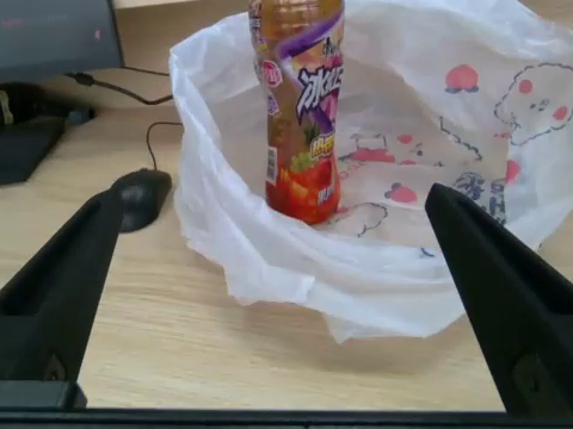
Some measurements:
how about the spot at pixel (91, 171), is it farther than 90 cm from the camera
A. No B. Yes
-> A
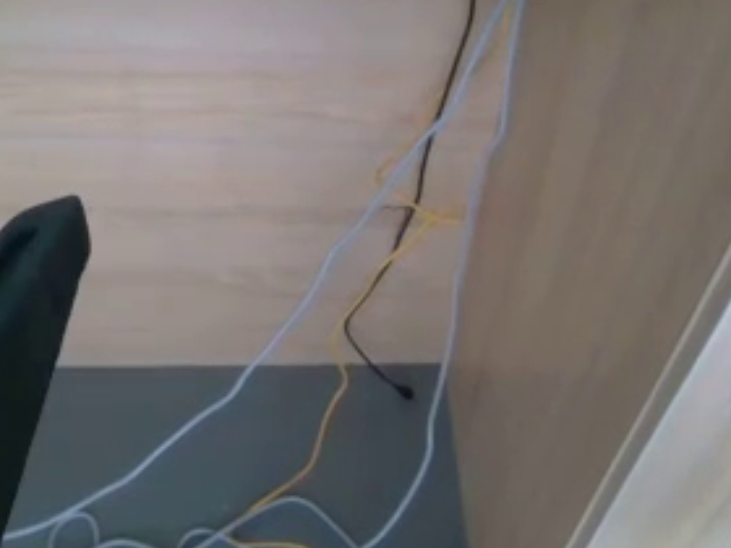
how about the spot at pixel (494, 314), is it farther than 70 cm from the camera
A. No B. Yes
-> B
